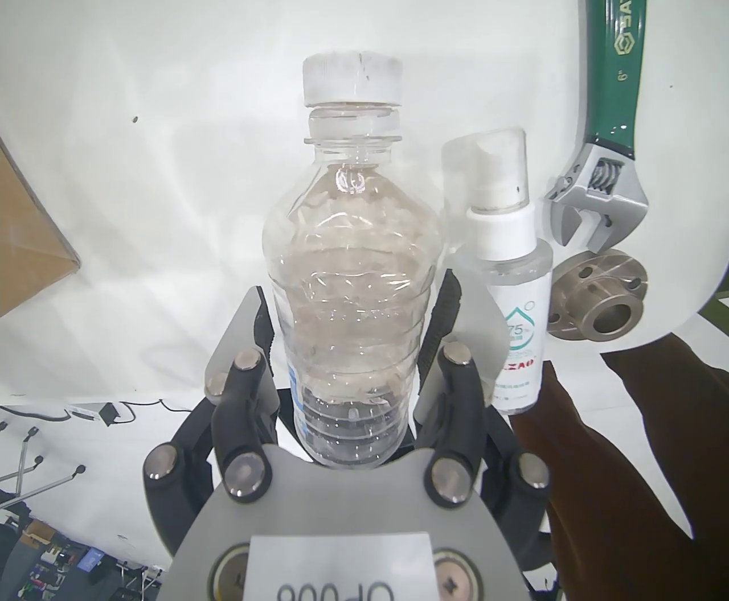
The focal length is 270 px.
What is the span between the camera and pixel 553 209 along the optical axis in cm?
12.1

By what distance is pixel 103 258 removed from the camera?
16.7 cm

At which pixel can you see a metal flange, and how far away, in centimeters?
[603,302], 12.7 centimeters

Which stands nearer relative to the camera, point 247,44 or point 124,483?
point 247,44

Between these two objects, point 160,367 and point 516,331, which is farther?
point 160,367

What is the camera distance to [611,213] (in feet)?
0.374

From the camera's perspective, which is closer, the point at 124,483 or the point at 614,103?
the point at 614,103

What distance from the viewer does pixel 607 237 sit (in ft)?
0.399

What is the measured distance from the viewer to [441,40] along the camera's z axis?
0.096 metres

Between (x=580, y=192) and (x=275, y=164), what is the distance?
0.450ft

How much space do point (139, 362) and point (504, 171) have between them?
0.282 meters

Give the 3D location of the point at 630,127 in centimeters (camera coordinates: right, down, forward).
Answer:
(11.0, -6.4, 9.6)

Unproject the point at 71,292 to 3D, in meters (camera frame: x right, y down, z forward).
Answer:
(-0.204, 0.002, 0.185)

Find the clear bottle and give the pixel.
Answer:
(351, 273)

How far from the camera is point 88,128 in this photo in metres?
0.124

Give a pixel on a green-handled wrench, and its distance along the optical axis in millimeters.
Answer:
(608,171), 106 millimeters

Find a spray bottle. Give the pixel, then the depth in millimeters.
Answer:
(506, 295), 111 millimeters

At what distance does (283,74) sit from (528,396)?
19.2 cm

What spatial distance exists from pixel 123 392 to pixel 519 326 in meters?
0.328

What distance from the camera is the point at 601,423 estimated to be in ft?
3.731

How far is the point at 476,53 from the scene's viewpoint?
0.316 ft
